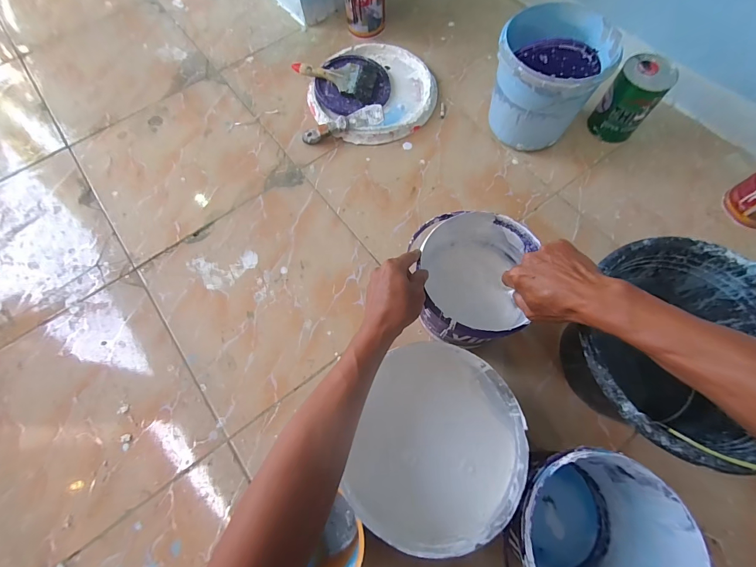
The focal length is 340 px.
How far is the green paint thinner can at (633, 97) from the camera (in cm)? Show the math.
Edge pixels: (663, 57), (595, 135)
Physical size ≈ 22.1 cm
Apparent size = √((663 - 595)² + (135 - 57)²) = 103 px
Depth = focal length · physical size / apparent size = 340 · 22.1 / 103 = 73.0 cm
